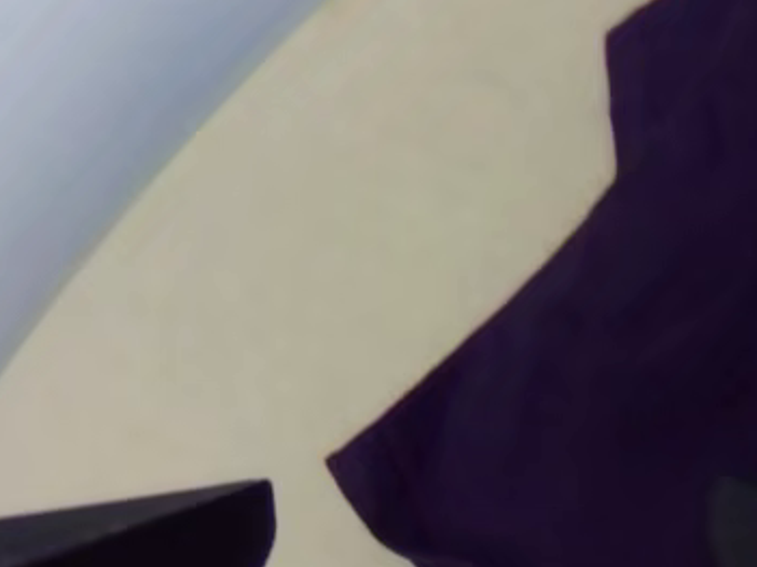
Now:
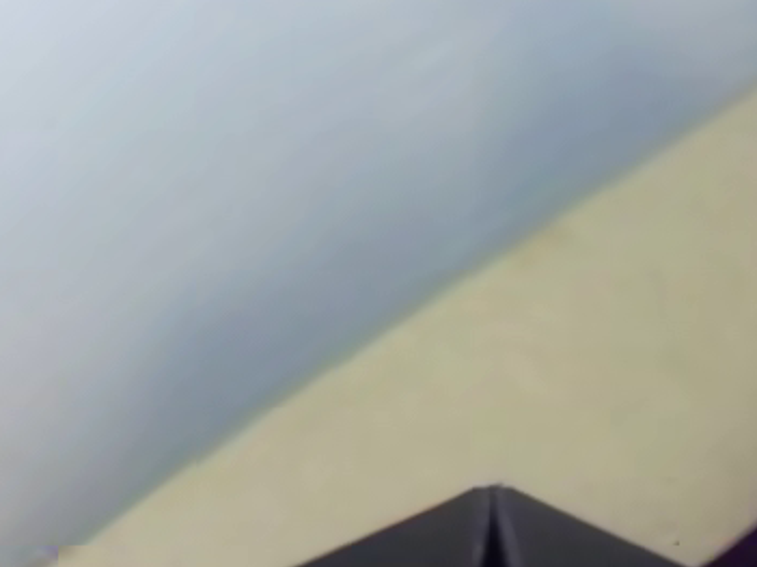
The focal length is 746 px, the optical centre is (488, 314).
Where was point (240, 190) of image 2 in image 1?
[60, 15]
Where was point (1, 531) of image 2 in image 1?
out of view
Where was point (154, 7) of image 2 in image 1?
out of view
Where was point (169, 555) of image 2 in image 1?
[43, 394]
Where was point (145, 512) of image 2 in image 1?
[23, 357]
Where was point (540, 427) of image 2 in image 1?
[353, 178]
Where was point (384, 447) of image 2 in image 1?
[212, 232]
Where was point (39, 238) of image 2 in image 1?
out of view
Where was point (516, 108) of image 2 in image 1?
out of view
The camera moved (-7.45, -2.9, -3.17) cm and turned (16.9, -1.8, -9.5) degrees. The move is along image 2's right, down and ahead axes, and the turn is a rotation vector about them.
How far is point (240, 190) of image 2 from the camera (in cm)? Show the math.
Match in image 1: (60, 15)
Lens distortion: too large to triangulate
Depth by eye ≈ 51.0 cm
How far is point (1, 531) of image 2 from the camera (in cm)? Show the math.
Match in image 1: out of view, so can't triangulate
Depth by eye ≈ 52.8 cm
